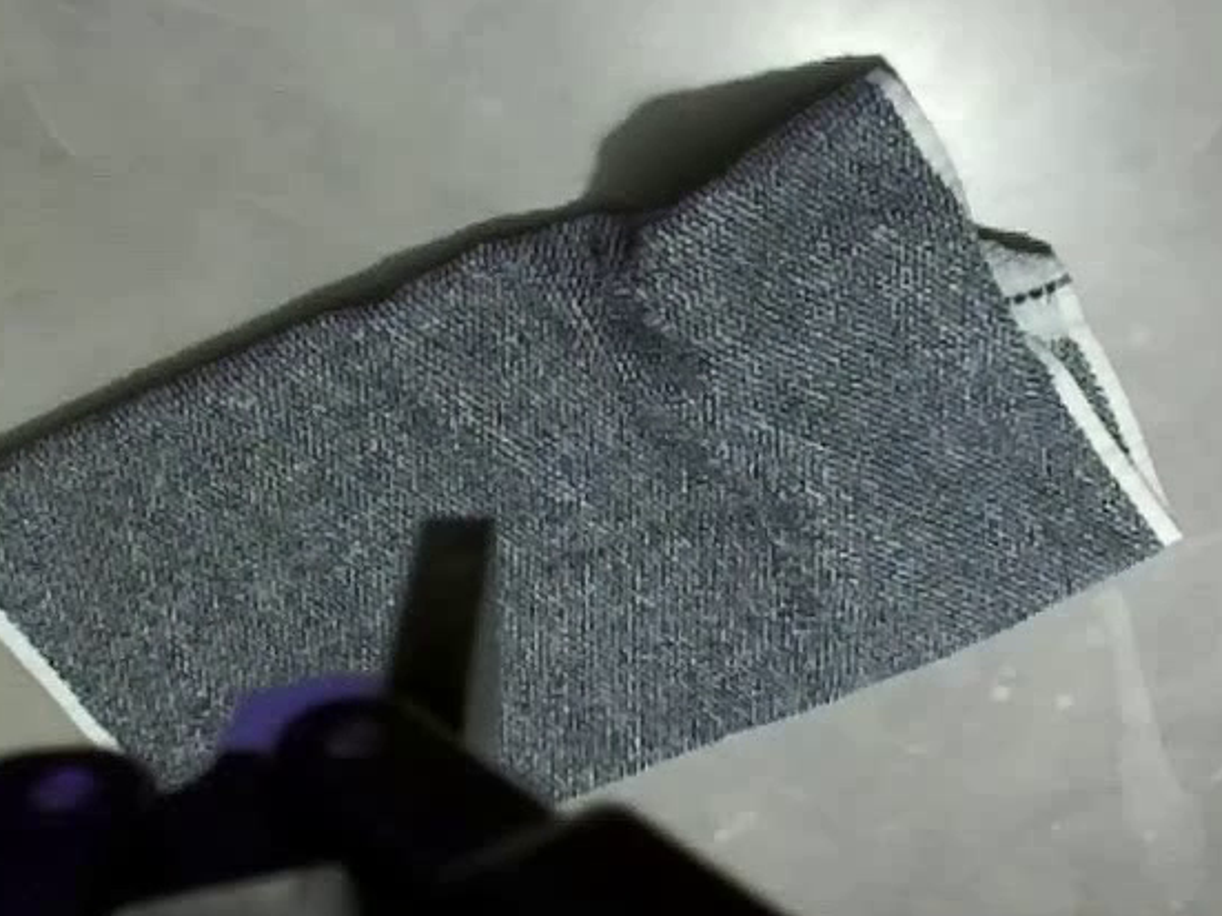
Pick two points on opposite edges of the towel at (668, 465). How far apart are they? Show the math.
True size ~ 41.3 cm
Edges: (81, 723), (1073, 289)
Apparent size = sqrt((1073 - 81)**2 + (723 - 289)**2) = 1083 px
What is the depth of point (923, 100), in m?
0.566
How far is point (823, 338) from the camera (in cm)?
55.0
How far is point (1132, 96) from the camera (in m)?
0.571
